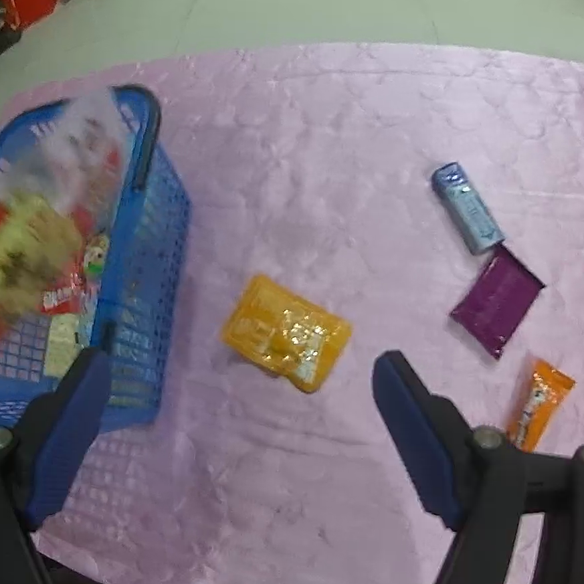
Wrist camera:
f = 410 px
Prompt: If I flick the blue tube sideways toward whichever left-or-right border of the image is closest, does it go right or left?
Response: Right

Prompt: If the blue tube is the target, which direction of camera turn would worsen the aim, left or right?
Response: Left

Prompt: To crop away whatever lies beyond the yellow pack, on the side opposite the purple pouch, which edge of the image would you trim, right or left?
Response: Left

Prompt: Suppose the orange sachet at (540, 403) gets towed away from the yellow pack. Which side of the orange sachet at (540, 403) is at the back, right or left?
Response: Left

